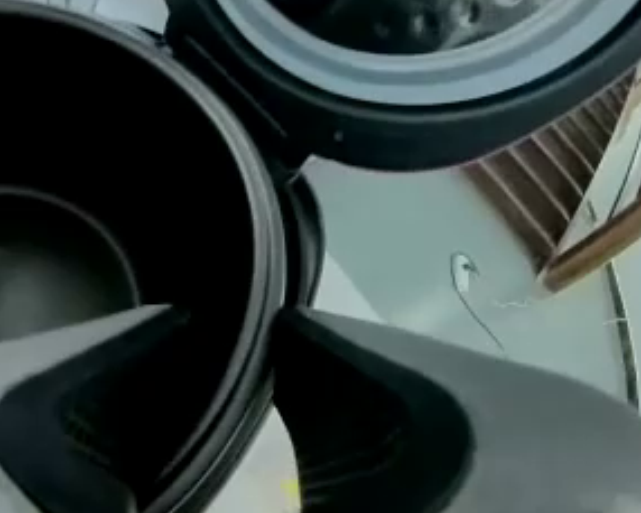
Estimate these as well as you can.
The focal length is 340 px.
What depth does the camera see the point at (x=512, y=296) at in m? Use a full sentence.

The estimated depth of the point at (x=512, y=296) from the camera is 1.82 meters.

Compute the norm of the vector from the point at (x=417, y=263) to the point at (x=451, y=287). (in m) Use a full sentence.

Going straight from the point at (x=417, y=263) to the point at (x=451, y=287) covers 0.20 meters.

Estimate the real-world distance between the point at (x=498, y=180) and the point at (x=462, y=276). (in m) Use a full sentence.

Measured in 3D, the distance from the point at (x=498, y=180) to the point at (x=462, y=276) is 0.98 meters.

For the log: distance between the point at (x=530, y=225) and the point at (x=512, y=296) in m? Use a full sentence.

A straight line from the point at (x=530, y=225) to the point at (x=512, y=296) would be 0.68 meters long.

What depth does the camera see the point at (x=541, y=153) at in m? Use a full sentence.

The point at (x=541, y=153) lies at roughly 2.32 meters from the camera.

